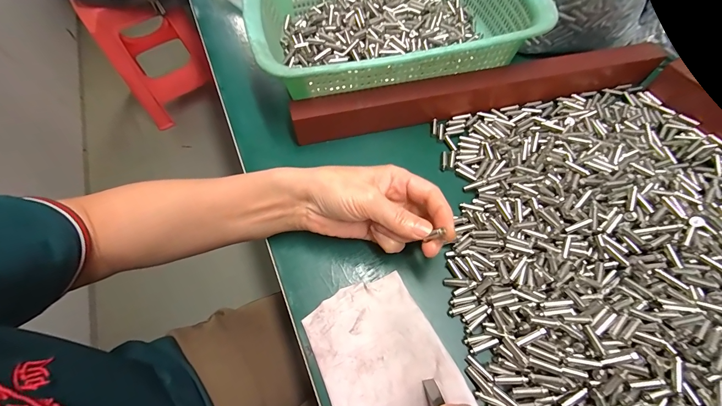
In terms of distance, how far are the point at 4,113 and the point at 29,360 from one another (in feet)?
5.679

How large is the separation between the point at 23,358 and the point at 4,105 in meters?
1.722

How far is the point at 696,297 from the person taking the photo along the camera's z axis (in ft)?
0.739

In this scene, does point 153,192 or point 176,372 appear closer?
point 153,192

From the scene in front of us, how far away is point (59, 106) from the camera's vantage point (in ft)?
4.580

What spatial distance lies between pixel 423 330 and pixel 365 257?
73 mm

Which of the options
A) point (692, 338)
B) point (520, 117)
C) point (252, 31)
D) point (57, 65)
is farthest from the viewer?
point (57, 65)

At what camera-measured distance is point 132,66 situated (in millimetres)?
1171

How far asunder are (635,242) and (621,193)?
4.1cm

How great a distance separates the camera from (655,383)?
0.643ft

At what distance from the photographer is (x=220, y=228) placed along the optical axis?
10.46 inches

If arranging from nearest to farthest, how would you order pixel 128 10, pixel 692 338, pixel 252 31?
pixel 692 338 < pixel 252 31 < pixel 128 10

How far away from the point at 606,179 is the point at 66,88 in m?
1.905

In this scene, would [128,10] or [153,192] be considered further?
[128,10]

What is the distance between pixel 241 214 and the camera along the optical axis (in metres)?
0.257

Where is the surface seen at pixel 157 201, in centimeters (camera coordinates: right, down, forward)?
(-16.6, -0.2, 26.0)

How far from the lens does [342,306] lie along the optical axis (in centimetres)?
24.6

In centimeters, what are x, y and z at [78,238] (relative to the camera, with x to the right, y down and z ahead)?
(-21.4, 2.7, 24.2)

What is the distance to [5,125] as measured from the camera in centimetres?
131.8

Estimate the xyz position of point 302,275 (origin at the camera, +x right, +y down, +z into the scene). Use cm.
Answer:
(-4.8, 6.0, 26.3)

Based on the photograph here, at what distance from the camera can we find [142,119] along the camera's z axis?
1.484 meters

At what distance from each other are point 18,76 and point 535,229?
6.119 ft
